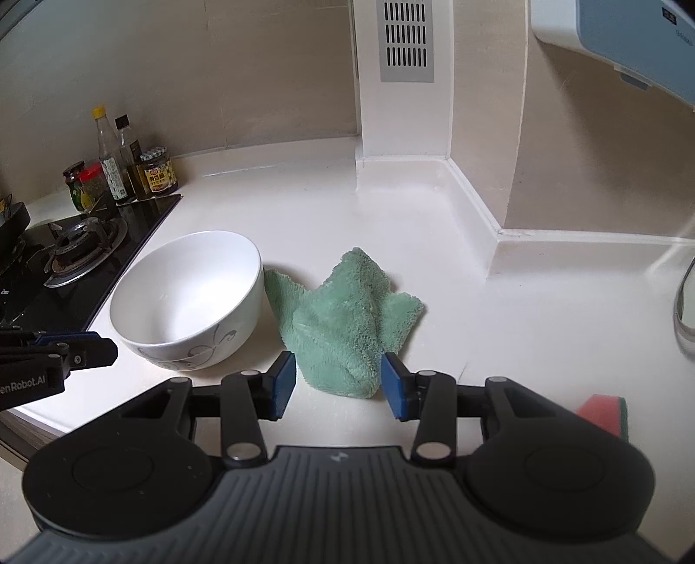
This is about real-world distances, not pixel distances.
> Distance between the spot at pixel (175, 227) and the spot at pixel (408, 245) please
~14.4 inches
> Distance between the spot at pixel (133, 185) and the spot at pixel (168, 216) please
~7.1 inches
> Distance between the spot at pixel (488, 72) and the spot at pixel (463, 355) please
~11.8 inches
> How far does the camera sit from the spot at pixel (175, 227)?
~18.9 inches
> What's the distance to the spot at pixel (488, 72) from the camera position?
~11.0 inches
> Which is farther from the spot the photo was taken from, the spot at pixel (343, 239) or the spot at pixel (463, 355)?
The spot at pixel (343, 239)
